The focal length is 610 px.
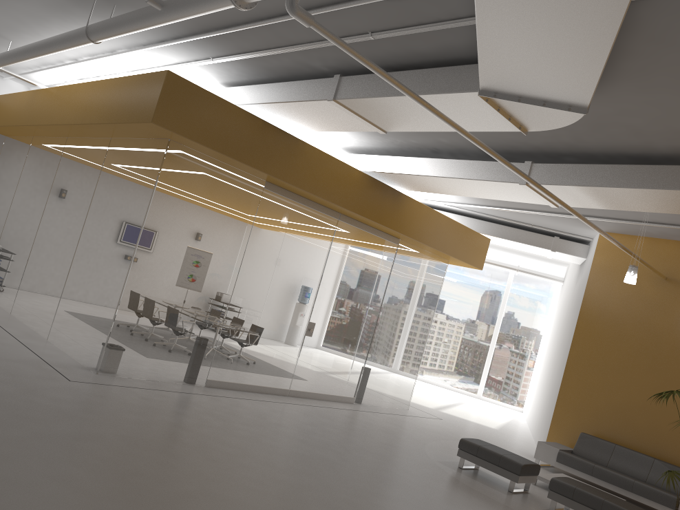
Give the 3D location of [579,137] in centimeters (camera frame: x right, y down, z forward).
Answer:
(289, -142, 737)

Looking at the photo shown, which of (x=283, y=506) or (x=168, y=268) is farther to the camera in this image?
(x=168, y=268)

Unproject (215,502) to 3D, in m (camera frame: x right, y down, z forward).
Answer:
(-0.99, 1.97, 4.87)

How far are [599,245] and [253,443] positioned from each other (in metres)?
8.08

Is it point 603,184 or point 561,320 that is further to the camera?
point 561,320

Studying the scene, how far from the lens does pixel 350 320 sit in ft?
36.9

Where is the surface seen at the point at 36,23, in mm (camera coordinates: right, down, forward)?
(-4478, -3408, 9049)

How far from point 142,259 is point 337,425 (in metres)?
3.75

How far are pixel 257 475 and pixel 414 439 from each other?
180 inches

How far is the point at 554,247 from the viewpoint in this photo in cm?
1310

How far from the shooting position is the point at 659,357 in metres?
10.6

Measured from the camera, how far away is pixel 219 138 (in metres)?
8.26

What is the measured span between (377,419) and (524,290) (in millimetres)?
10701

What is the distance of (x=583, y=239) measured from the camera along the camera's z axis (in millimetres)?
12955

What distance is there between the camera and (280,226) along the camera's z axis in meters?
9.83

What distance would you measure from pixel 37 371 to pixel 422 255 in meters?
7.49

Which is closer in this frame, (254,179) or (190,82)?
(190,82)

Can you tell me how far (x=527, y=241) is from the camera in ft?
43.5

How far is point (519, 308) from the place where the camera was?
19744 mm

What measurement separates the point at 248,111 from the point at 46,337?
4.67 metres

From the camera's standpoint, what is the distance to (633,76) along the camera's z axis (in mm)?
5525

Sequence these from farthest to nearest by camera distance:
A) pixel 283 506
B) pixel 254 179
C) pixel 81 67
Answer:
pixel 81 67 → pixel 254 179 → pixel 283 506

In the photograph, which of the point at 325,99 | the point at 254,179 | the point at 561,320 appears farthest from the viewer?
the point at 561,320
